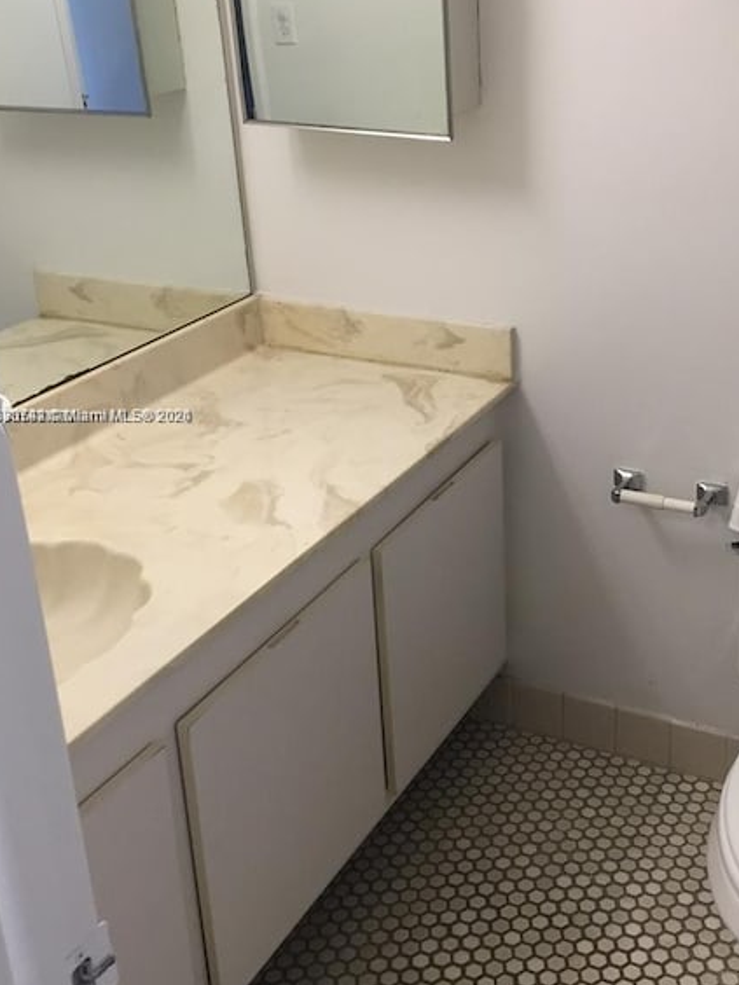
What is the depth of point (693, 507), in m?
2.08
